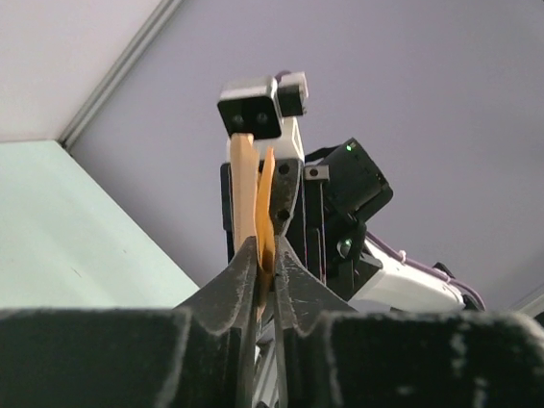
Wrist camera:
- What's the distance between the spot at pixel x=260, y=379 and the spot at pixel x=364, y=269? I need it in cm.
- About 55.5 centimeters.
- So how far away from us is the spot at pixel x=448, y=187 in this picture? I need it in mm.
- About 831 millimeters.
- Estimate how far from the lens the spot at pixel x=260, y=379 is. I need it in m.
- About 0.829 meters.
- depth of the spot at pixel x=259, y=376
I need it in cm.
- About 83.2 centimeters.
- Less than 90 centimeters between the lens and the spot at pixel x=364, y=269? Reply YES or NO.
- YES.
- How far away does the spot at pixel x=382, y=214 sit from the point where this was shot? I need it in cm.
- About 86.9 centimeters.
